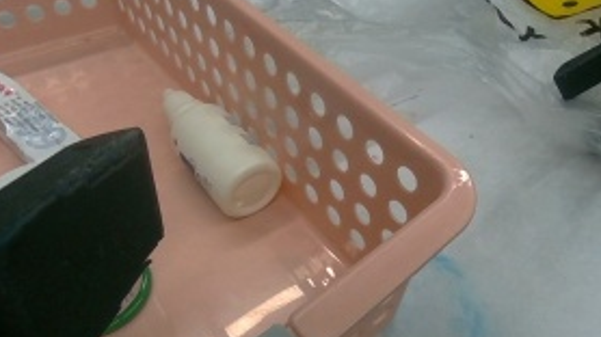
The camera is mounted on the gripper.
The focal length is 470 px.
If this photo were mirrored by mistake, on which side of the small white bottle seen at <238, 173> would the white tube seen at <22, 122> appear, right or left?
right
Which should a helper touch first if told to work through the objects from right to left in this photo, the small white bottle seen at <238, 173> or the white tube seen at <22, 122>?
the small white bottle
Pushing the basket seen at <83, 9> from its right side in the image, would it travel toward the middle or the edge of the photo?
the edge
